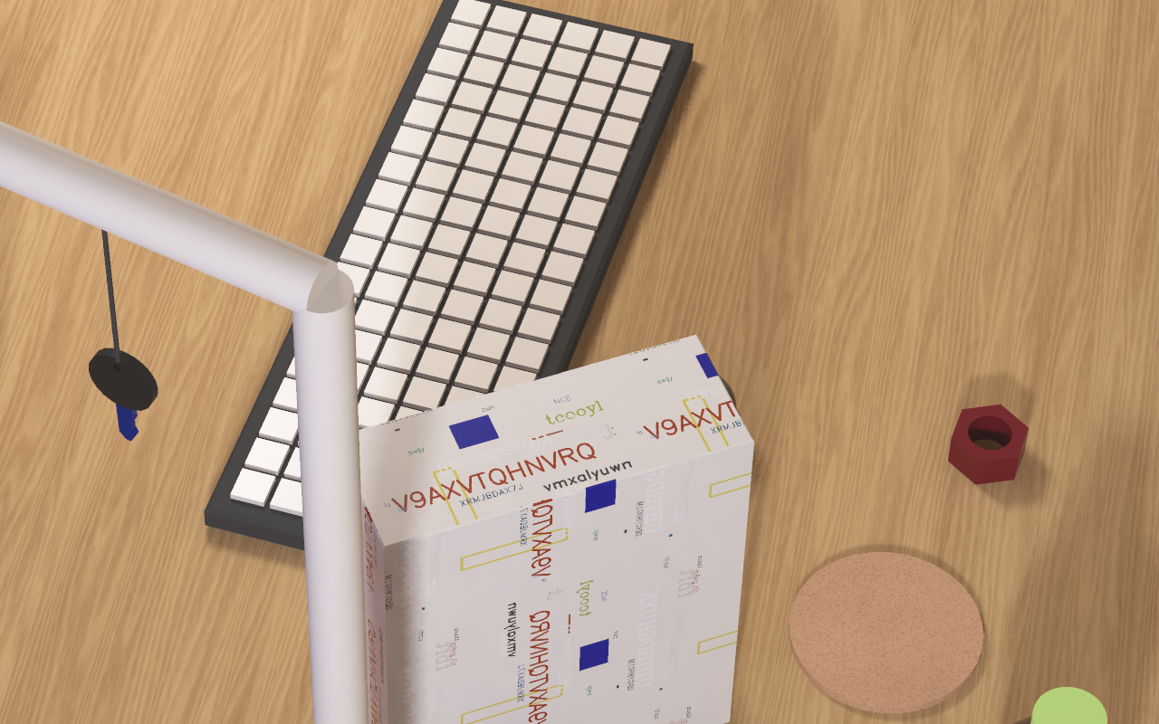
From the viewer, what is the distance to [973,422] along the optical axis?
1807 millimetres

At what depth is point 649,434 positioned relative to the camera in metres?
1.564

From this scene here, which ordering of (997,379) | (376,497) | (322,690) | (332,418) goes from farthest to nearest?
(997,379), (376,497), (322,690), (332,418)

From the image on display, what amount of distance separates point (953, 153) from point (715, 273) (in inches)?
5.74

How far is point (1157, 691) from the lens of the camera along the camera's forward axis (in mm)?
1728

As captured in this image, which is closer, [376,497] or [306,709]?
[376,497]

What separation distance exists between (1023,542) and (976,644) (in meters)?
0.067

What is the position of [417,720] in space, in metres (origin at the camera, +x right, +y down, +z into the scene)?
(-0.067, 0.149, 1.620)

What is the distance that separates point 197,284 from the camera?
1.872 m

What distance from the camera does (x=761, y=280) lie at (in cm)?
188.2

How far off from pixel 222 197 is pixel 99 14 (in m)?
0.144

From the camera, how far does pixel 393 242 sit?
1873 millimetres

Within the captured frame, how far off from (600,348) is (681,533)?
0.272 m

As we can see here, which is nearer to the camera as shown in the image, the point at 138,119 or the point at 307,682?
the point at 307,682

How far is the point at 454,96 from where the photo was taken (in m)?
1.939

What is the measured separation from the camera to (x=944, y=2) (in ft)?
6.593

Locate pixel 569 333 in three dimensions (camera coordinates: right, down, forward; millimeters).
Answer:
(-4, -13, 1839)
